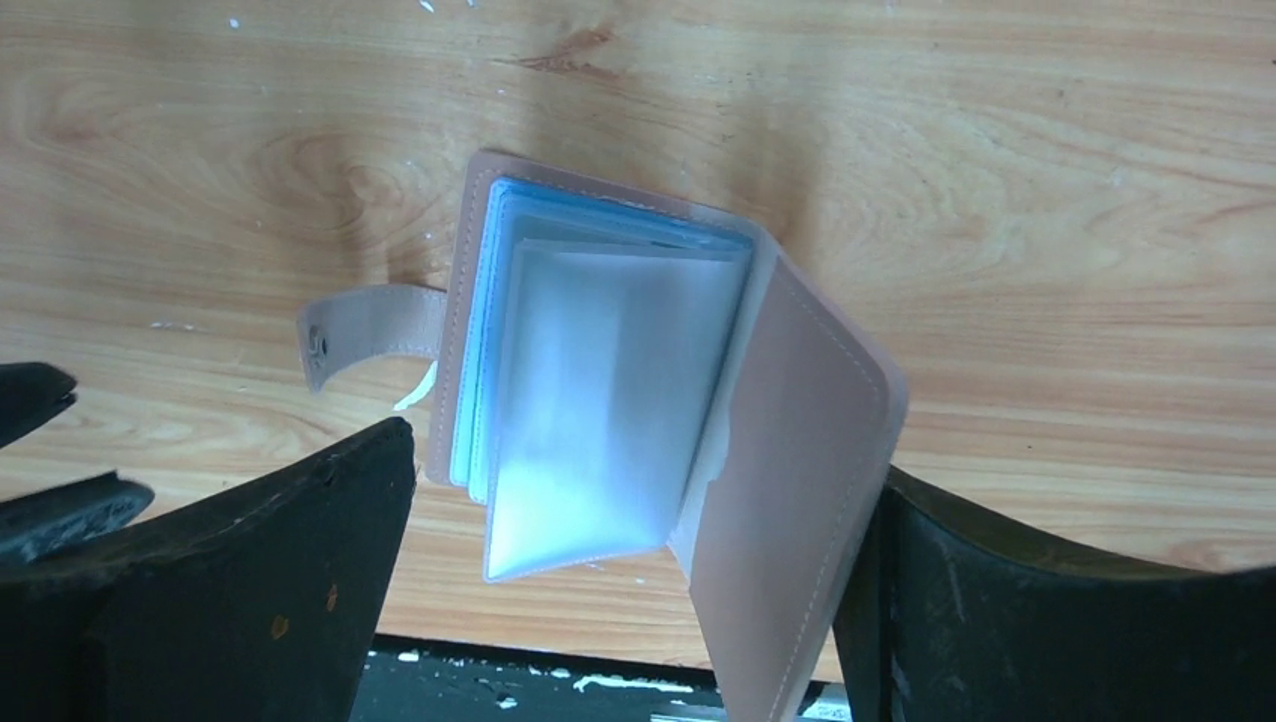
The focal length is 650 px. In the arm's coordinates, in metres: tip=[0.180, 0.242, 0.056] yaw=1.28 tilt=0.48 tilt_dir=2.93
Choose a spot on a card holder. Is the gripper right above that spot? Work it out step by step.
Card holder: at (671, 402)
Spot straight below the gripper: (613, 392)
Gap right in the picture ≈ 0.015 m
Gap up in the picture ≈ -0.006 m
Picture right, in the arm's axes = (cos(yaw), sin(yaw)) = (cos(1.28), sin(1.28)) = (0.287, 0.958)
Picture up, in the arm's axes = (-sin(yaw), cos(yaw)) = (-0.958, 0.287)
Move = gap right × picture right + gap up × picture up = 0.015 × (0.287, 0.958) + (-0.006) × (-0.958, 0.287) = (0.010, 0.013) m
New position = tip + move = (0.180, 0.242) + (0.010, 0.013) = (0.190, 0.255) m
Length of the move = √(0.010² + 0.013²) = 0.016 m
Lined up (within 0.02 m)? 0.016 < 0.02, so yes
